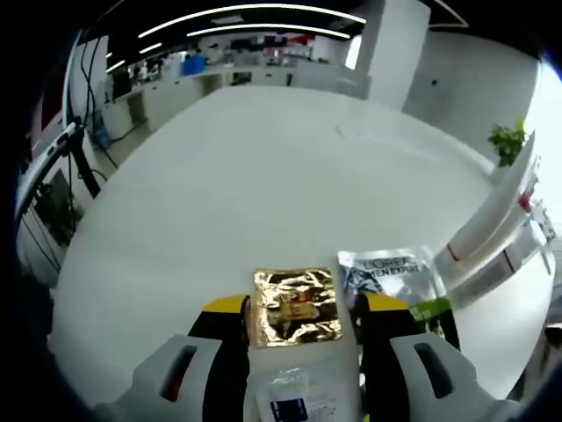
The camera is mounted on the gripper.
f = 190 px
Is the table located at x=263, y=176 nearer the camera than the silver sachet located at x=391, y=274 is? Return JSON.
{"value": false}
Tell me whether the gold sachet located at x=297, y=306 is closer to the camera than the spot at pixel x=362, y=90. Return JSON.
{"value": true}
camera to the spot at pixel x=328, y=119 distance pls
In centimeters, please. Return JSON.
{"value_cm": 42.6}
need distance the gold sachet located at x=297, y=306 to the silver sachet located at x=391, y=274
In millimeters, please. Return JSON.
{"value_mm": 93}
